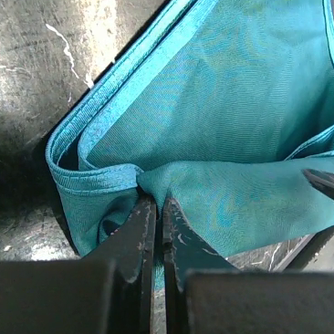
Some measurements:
### What's the left-right separation from the fingertips to the napkin at (238, 90)? A rough figure will do.
Right 39mm

### Estimate the camera's range to the napkin at (238, 90). A rough figure will do.
Around 183mm

